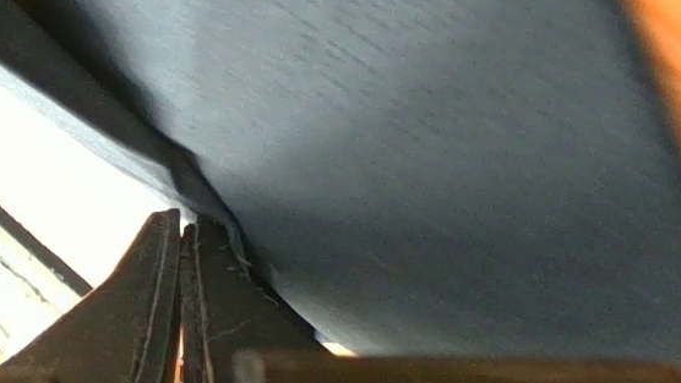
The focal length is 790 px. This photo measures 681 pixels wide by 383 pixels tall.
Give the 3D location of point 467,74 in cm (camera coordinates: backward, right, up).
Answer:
(-7.2, 1.1, 1.0)

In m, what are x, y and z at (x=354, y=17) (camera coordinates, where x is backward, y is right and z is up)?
(-0.075, 0.001, 0.017)

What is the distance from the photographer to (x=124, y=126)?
0.123m

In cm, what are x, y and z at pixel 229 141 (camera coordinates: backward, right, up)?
(-11.5, -1.6, 0.7)

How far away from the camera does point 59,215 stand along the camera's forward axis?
0.245 meters

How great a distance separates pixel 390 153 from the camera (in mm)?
90

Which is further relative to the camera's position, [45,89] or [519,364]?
[45,89]

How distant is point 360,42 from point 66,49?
0.074 m

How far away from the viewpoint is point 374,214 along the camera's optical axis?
0.339 feet

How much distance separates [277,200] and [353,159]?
0.026 metres

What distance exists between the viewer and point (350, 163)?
3.84 inches

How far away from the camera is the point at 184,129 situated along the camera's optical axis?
0.122 metres

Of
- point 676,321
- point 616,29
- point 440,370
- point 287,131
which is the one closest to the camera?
point 440,370

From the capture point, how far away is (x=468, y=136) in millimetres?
79

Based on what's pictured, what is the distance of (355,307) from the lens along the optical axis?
133 mm

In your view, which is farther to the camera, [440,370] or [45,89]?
[45,89]

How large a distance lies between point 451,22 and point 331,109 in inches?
1.00

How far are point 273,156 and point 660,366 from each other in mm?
75

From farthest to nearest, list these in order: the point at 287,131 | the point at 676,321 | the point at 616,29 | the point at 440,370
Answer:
the point at 287,131, the point at 676,321, the point at 616,29, the point at 440,370

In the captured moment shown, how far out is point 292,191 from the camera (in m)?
0.114

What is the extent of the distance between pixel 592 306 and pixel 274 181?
1.81 inches

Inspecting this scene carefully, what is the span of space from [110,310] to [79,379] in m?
0.022
